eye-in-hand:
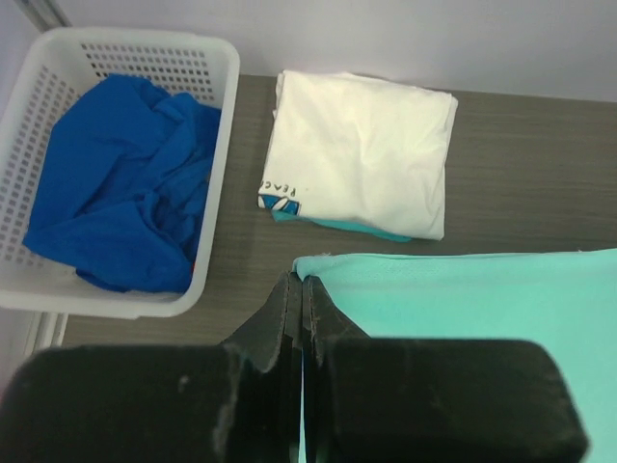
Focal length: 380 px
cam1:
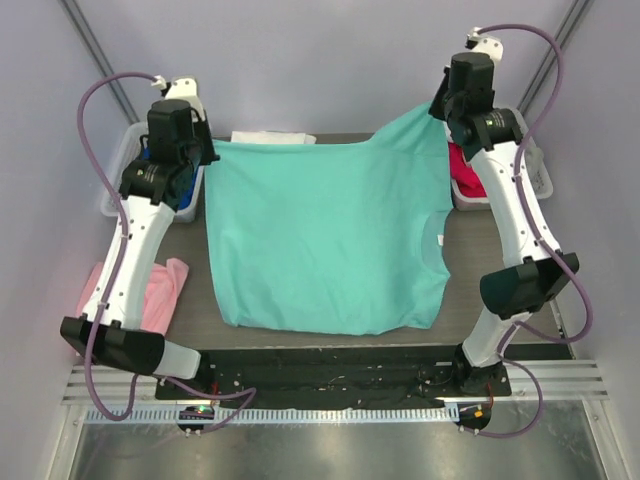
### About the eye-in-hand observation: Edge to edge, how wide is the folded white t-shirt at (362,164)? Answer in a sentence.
The folded white t-shirt at (362,164) measures 9.4 in across.

